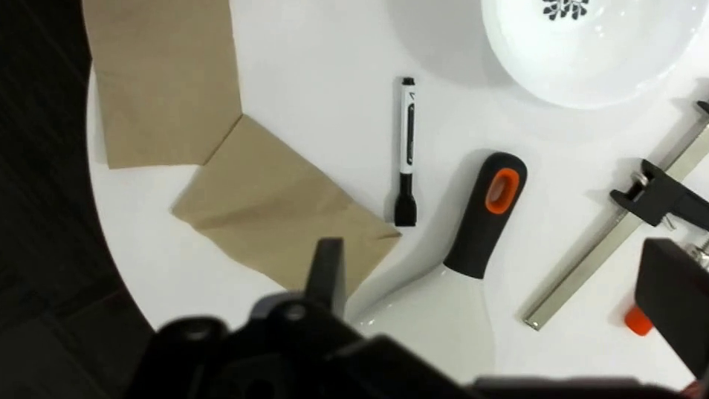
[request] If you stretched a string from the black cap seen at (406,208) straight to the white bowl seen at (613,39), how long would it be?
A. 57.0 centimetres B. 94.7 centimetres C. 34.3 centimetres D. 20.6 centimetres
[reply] D
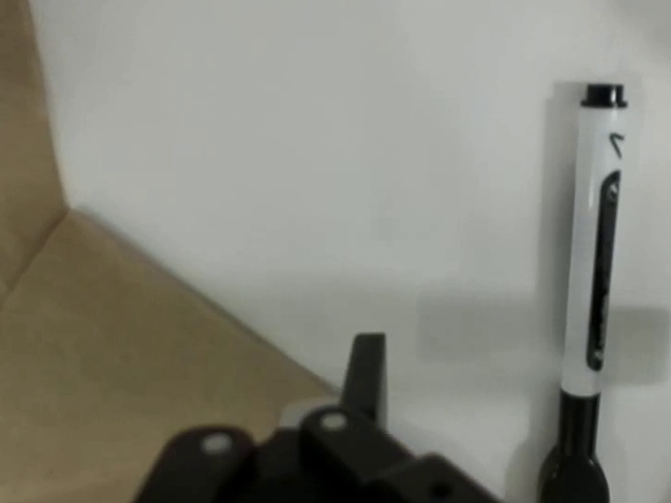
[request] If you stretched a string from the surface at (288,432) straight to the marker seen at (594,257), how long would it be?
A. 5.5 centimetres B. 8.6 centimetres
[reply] B
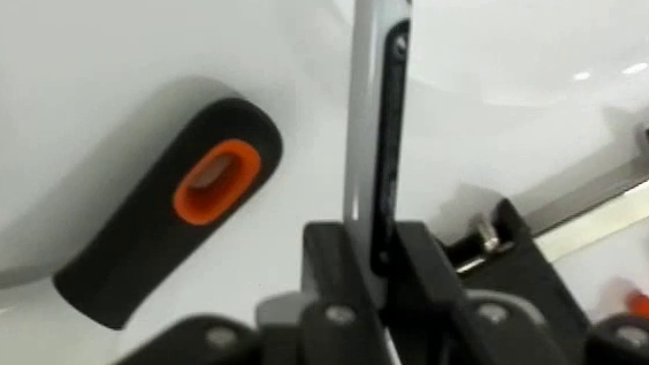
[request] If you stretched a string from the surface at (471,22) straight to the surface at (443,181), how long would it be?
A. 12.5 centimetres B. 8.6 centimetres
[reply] B
